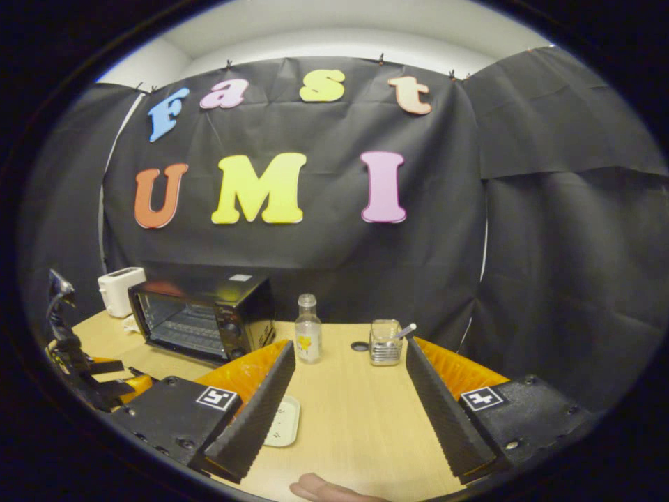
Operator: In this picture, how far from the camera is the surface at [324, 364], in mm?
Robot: 476 millimeters
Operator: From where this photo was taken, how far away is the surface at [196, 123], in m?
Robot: 0.70 meters
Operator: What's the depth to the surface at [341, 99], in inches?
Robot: 29 inches
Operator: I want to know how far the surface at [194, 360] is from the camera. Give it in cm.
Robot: 42 centimeters
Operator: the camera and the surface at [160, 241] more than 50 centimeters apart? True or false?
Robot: true
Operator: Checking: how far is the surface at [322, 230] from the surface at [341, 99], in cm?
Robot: 65 centimeters
